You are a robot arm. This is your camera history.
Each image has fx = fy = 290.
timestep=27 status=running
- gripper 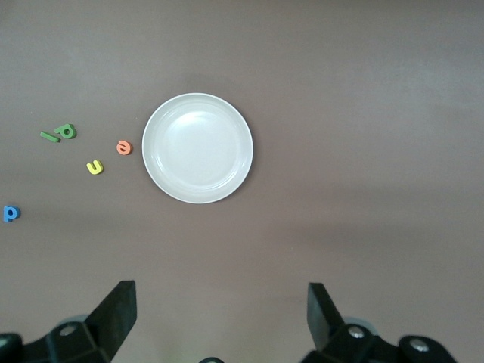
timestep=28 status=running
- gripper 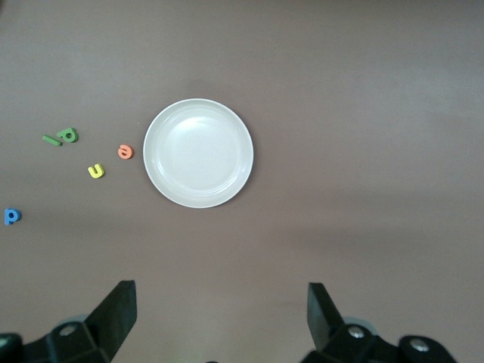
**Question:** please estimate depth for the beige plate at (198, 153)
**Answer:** 55.1 centimeters

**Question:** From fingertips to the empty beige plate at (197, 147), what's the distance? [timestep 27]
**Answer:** 40.8 centimeters

